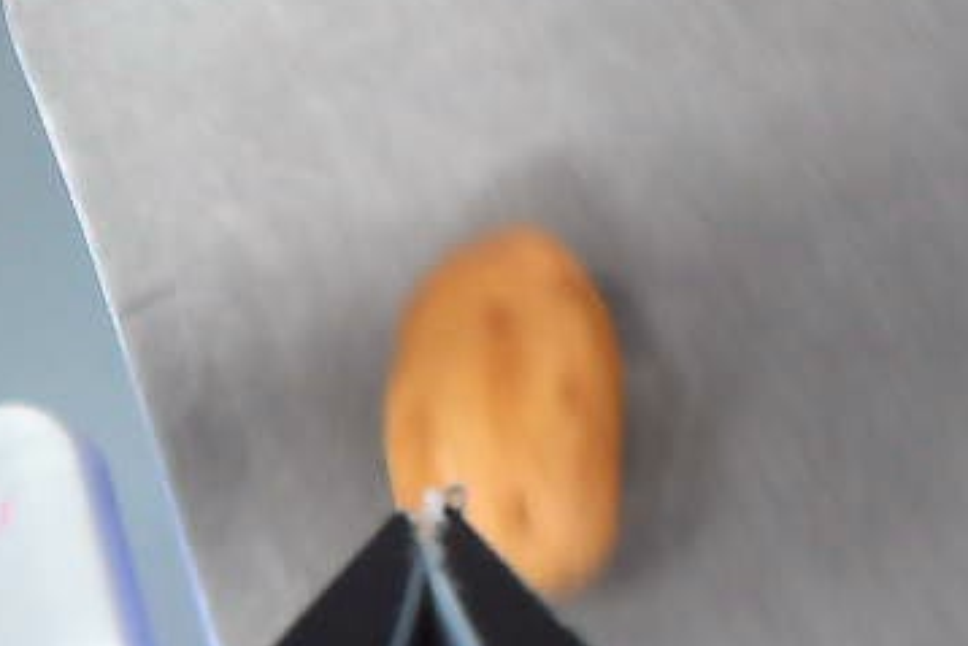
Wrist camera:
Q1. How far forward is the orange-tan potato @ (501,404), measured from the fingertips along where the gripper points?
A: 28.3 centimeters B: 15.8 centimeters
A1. B: 15.8 centimeters

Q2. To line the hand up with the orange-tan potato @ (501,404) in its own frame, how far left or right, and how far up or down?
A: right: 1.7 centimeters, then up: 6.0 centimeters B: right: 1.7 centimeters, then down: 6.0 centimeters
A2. B: right: 1.7 centimeters, then down: 6.0 centimeters

